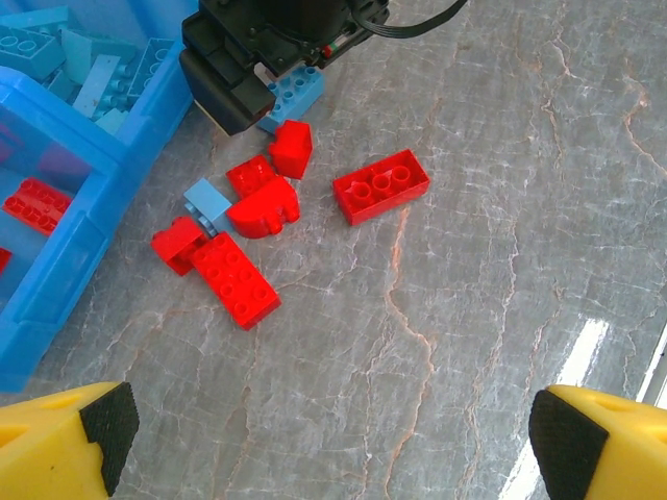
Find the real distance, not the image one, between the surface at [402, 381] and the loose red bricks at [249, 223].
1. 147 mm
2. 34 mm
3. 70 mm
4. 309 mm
1. 147 mm
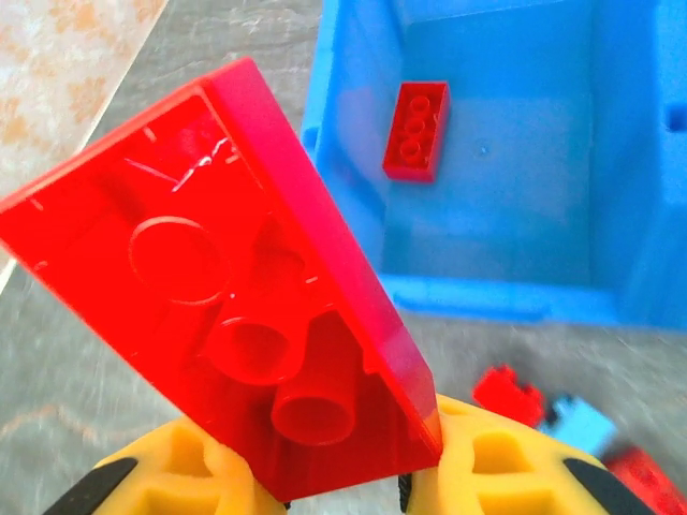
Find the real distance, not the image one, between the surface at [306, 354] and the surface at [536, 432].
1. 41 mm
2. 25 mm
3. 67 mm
1. 41 mm
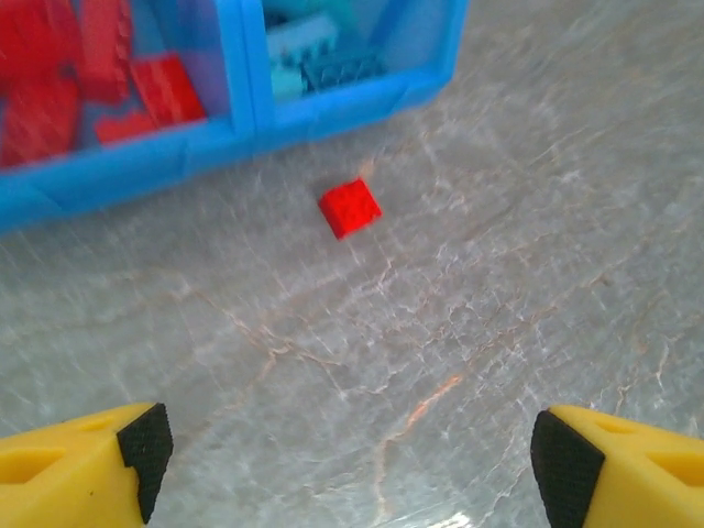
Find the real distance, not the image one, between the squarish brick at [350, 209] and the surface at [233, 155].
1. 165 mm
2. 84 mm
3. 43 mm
2. 84 mm
